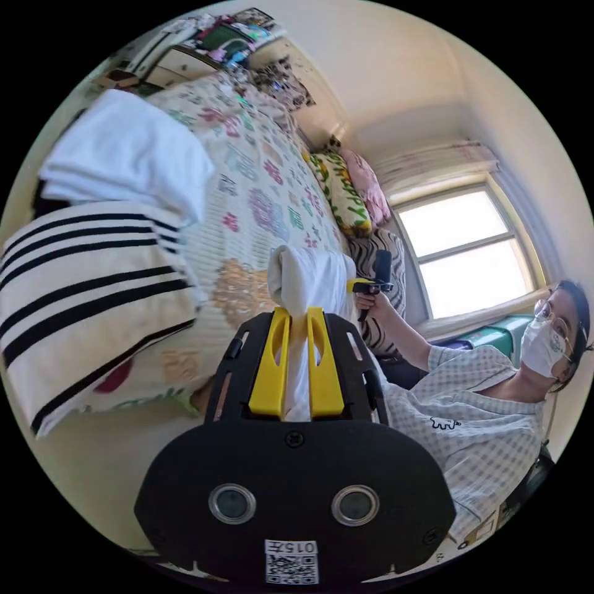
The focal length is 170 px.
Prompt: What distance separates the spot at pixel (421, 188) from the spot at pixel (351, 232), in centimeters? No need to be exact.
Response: 128

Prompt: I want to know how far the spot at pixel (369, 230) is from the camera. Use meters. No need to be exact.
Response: 1.53

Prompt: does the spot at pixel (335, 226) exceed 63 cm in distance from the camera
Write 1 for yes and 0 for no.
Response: 1

